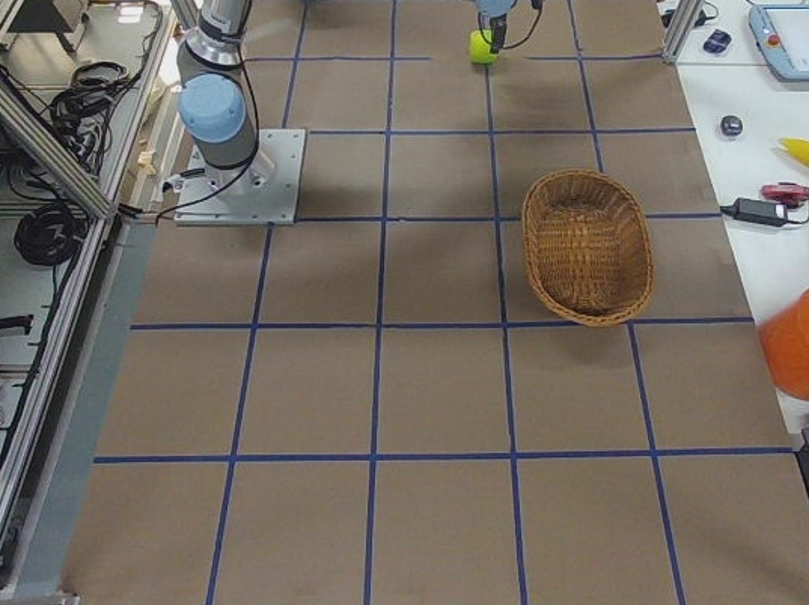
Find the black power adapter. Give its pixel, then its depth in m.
(754, 209), 1.258 m
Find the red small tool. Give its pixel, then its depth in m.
(787, 193), 1.271 m
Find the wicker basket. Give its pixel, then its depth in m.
(588, 238), 1.133 m
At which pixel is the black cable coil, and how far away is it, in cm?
(50, 235), 195.0 cm
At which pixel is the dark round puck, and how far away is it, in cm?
(729, 125), 138.5 cm
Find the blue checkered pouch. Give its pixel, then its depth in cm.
(717, 41), 152.6 cm
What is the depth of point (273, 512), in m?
0.907
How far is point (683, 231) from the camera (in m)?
1.157
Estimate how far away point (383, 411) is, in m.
0.982
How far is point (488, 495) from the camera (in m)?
0.913
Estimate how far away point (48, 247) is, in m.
1.914
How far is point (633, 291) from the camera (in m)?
1.035
